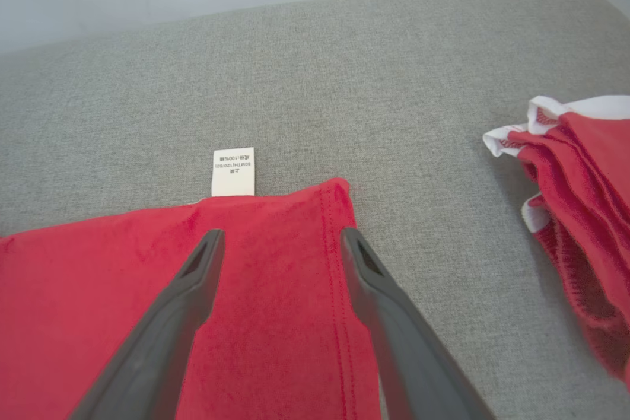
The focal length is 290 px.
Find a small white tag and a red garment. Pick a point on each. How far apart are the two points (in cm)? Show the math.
Small white tag: at (232, 161), depth ≈ 18.2 cm
Red garment: at (31, 299), depth ≈ 16.6 cm
Difference in the image plane ≈ 14.3 cm
Depth difference = 18.2 - 16.6 = 1.6 cm
Distance = sqrt(difference in the image plane^2 + depth difference^2) = sqrt(14.3^2 + 1.6^2) = 14.4 cm
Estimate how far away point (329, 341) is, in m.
0.14
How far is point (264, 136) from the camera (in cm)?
18.9
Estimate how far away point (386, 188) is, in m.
0.17
